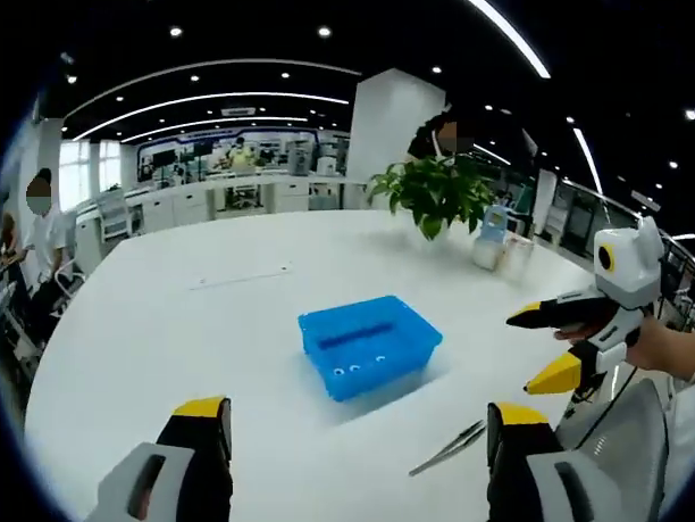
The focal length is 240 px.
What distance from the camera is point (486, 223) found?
66.0 centimetres

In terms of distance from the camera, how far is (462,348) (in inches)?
13.73

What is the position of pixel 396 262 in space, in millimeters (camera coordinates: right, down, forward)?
(137, 2, 655)

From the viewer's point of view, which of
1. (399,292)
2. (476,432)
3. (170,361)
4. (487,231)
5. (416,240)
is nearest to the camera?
(476,432)

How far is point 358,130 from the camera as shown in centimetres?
324.4

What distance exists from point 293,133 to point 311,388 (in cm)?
538.3

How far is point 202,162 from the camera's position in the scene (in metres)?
3.984

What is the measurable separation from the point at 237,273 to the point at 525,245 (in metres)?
0.775

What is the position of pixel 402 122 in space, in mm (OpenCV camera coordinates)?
(706, -1897, 2796)

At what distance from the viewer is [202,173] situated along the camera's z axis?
4040mm

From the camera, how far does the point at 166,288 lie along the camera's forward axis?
43.4cm

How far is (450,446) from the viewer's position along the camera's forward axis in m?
0.191

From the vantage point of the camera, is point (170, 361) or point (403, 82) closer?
point (170, 361)

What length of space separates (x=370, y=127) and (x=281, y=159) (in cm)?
240.9

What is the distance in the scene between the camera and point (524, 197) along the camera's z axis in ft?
5.034

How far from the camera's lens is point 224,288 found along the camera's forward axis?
46.1 cm

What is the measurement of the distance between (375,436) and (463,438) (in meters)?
0.109

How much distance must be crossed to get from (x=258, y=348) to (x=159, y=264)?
0.479 m

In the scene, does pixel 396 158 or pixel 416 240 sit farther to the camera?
pixel 396 158

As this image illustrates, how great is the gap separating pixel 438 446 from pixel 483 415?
82 mm

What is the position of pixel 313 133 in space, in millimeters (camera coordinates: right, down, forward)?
(-764, -2826, 4738)

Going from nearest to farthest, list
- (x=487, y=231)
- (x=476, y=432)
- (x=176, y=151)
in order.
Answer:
(x=476, y=432)
(x=487, y=231)
(x=176, y=151)

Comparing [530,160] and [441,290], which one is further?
[530,160]
